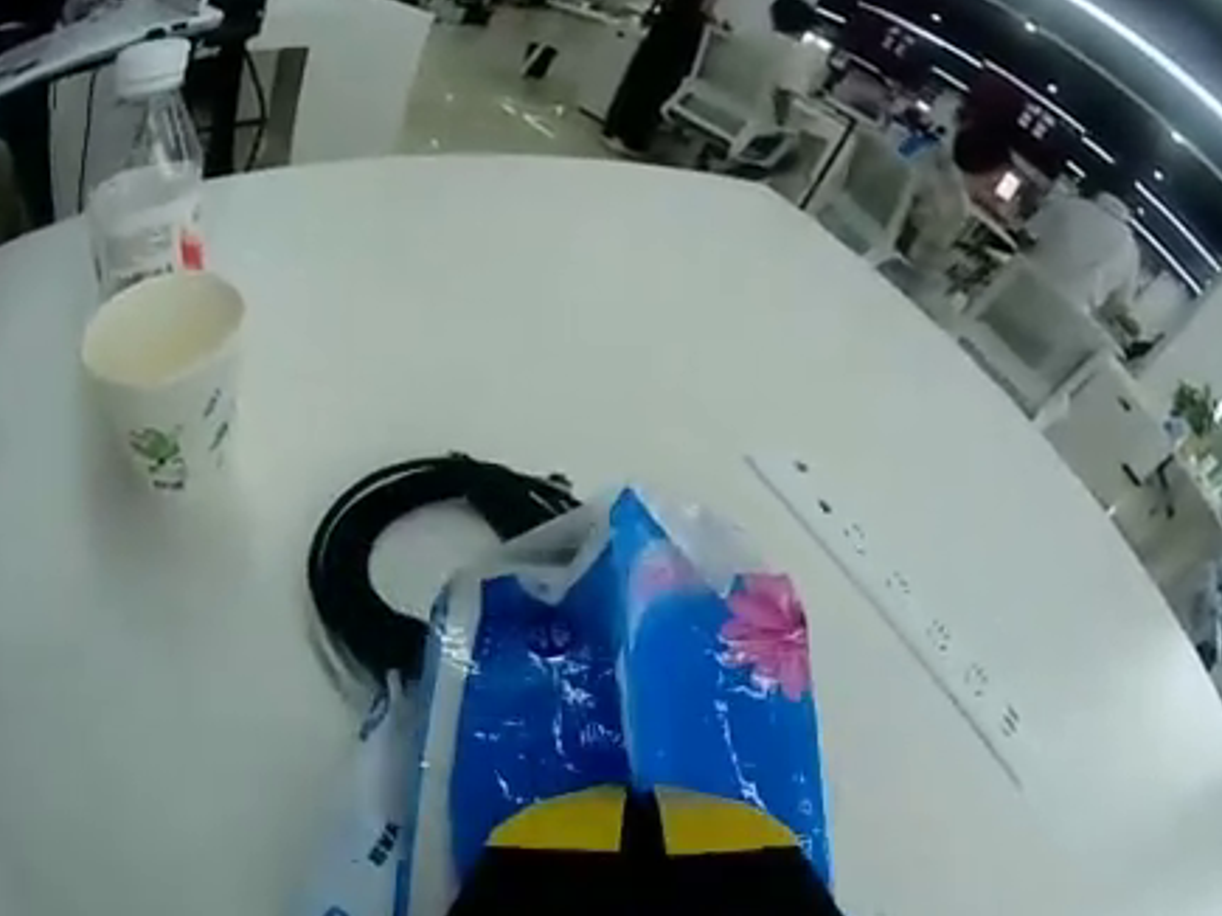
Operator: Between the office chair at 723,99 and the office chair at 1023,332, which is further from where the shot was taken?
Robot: the office chair at 723,99
